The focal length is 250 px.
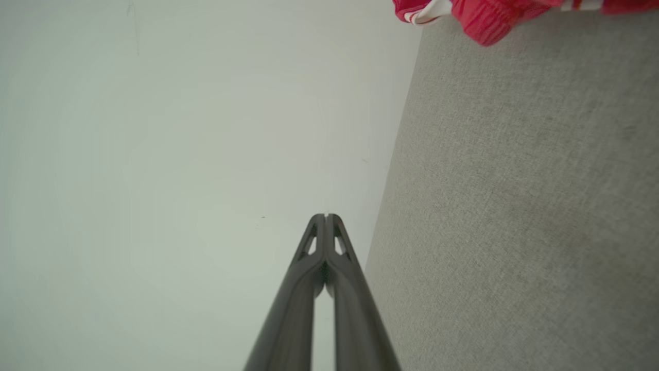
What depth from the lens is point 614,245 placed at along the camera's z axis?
10.0cm

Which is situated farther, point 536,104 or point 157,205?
point 157,205

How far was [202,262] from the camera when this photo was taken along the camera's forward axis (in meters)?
0.606

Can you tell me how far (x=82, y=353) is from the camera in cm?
65.2

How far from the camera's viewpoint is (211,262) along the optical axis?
607 mm

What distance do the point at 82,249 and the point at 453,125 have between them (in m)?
0.807

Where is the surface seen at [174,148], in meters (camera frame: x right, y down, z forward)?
(-0.326, -0.079, 0.531)

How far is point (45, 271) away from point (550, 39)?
3.221 feet

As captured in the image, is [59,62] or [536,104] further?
[59,62]

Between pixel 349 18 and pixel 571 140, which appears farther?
pixel 349 18

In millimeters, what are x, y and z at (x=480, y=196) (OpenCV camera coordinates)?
(109, 7, 182)

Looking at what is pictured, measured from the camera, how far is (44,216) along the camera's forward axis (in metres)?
0.549

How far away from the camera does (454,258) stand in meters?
0.204

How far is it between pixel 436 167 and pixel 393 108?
0.315 meters

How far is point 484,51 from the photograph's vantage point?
19.6 cm

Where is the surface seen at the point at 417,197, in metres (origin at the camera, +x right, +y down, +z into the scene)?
(0.100, 0.013, 0.289)

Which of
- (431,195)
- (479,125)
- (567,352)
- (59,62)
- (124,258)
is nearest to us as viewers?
(567,352)

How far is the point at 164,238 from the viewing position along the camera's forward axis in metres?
0.583

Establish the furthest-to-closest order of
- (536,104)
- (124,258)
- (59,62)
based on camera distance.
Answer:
(124,258)
(59,62)
(536,104)

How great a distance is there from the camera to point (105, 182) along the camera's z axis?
53.9cm

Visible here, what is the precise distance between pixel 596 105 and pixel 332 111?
445mm

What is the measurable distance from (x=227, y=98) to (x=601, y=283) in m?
0.569

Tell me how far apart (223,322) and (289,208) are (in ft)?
1.206
